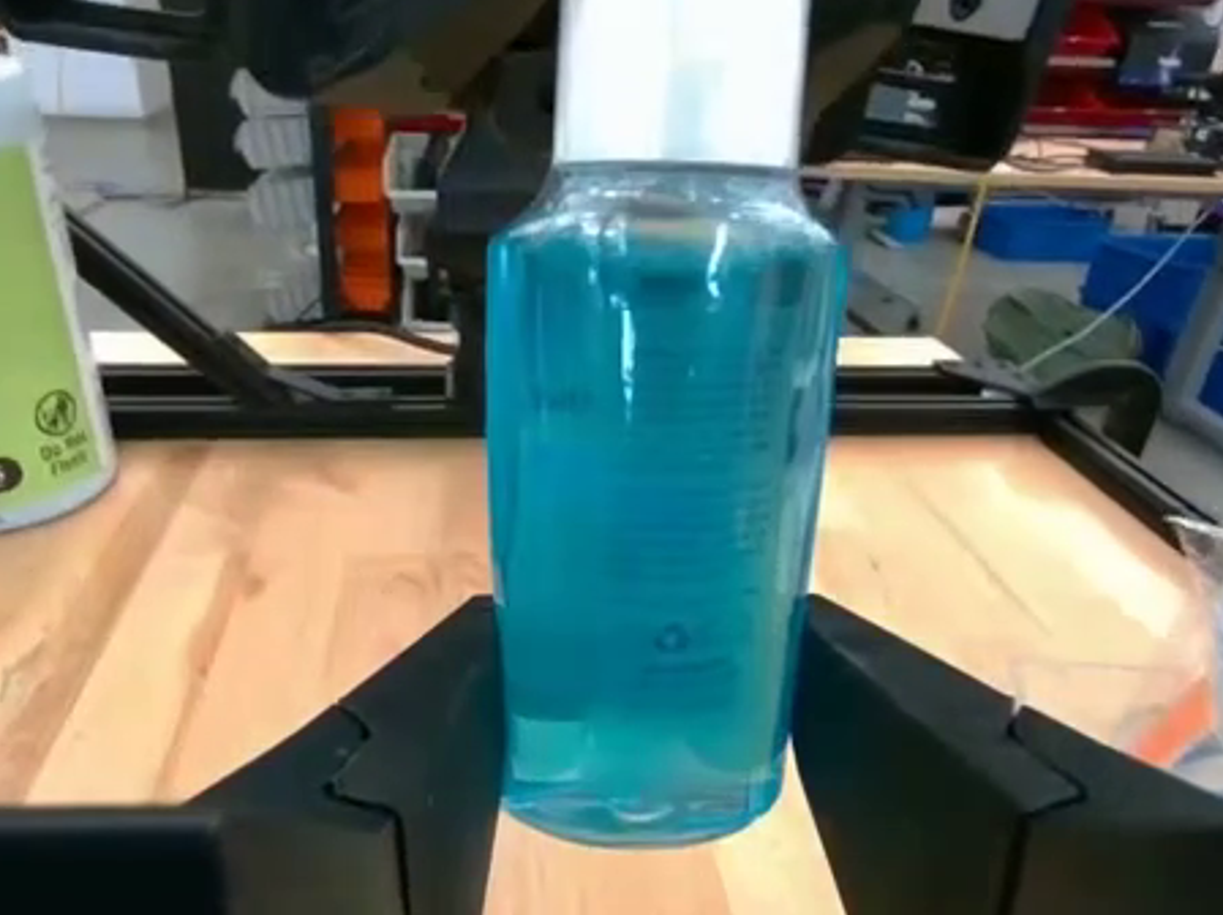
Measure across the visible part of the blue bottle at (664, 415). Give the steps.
Physical span ~ 3.6 cm
Endpoints: (486, 415), (832, 415)
Apparent span = 832 - 486 = 346 px
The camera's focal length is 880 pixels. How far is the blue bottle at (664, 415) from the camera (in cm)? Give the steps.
Distance from the camera = focal length * physical span / apparent span = 880 * 3.6 / 346 = 9.2 cm
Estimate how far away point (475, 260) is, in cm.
48.5
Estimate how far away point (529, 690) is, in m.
0.10
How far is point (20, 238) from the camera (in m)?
0.40
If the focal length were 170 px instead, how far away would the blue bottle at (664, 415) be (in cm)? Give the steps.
Distance from the camera = focal length * physical span / apparent span = 170 * 3.6 / 346 = 1.8 cm
